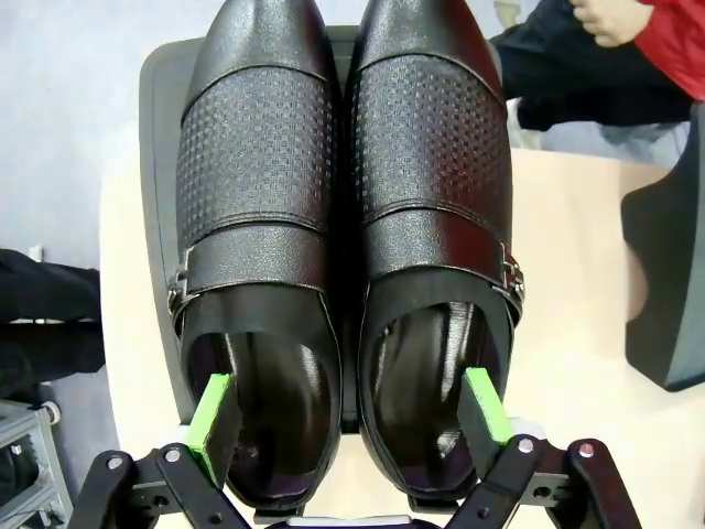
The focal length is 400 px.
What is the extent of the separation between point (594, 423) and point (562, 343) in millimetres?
98

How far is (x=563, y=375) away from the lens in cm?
32.0

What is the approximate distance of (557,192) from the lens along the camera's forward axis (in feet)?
1.053

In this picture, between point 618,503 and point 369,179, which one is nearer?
point 618,503

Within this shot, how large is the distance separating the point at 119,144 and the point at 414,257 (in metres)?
1.410

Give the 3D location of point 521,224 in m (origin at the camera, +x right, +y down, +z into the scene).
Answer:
(0.144, -0.039, 0.319)

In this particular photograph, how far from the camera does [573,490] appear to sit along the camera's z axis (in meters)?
0.082

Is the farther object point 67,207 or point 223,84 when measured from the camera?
point 67,207

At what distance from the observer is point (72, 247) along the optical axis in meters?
1.191

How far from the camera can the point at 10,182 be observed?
3.854ft

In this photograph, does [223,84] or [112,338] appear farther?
[112,338]

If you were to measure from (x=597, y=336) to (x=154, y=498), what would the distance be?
1.208ft

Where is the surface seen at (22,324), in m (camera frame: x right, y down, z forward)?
(-0.894, 0.146, 0.815)

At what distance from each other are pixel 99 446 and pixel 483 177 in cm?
163.5

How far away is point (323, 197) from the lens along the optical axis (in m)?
0.156

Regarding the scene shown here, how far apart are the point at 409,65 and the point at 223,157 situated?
0.088 m

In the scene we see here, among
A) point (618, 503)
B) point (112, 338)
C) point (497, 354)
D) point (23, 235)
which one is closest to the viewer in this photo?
point (618, 503)

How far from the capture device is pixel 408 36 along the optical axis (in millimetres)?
160

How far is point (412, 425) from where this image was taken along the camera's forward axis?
0.160 m

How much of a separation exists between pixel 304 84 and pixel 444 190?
7.5cm

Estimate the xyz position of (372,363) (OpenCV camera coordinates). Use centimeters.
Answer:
(0.8, 3.6, 15.1)

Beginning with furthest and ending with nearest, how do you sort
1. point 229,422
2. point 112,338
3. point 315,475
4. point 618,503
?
point 112,338 → point 315,475 → point 229,422 → point 618,503

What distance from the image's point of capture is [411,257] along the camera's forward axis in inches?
5.54
